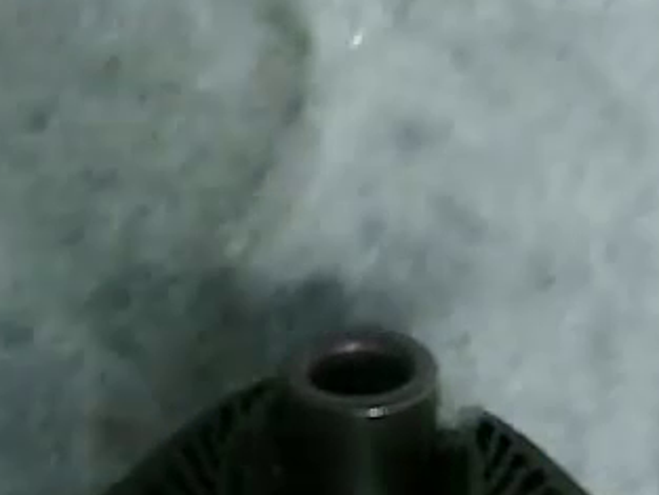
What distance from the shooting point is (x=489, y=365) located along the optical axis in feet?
0.574

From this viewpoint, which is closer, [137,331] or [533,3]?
[137,331]

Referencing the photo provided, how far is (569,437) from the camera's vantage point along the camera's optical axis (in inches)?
6.79

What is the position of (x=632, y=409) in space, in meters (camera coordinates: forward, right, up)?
(0.177, 0.057, -0.031)

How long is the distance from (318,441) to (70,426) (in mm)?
61

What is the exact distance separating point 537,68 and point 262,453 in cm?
12.2

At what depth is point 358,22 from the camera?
201 mm

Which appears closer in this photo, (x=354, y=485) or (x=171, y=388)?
(x=354, y=485)

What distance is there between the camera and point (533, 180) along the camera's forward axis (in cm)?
19.3

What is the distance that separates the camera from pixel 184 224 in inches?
6.87

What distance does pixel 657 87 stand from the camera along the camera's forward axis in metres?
0.210

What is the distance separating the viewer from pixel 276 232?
0.582ft

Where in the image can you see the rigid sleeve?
[361,390]

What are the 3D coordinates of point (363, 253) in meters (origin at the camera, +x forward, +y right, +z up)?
(0.179, 0.006, -0.001)

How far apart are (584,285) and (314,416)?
0.299 ft

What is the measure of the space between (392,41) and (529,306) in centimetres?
6.4

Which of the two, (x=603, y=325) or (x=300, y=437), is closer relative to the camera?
(x=300, y=437)

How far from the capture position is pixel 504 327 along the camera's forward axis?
7.03 inches
